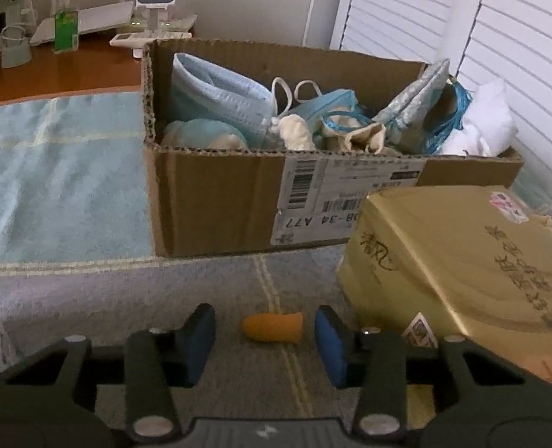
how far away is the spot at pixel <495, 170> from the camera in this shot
about 19.8 cm
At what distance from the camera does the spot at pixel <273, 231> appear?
about 19.1 cm
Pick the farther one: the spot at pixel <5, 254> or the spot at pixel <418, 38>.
the spot at pixel <418, 38>
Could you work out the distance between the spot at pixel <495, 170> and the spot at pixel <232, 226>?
about 15.4 cm
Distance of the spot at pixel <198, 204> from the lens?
about 16.5 cm
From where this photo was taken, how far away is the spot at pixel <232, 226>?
about 18.2 cm
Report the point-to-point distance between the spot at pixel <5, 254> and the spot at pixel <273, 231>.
about 14.7 cm
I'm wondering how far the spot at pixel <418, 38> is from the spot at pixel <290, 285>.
about 54.1 cm
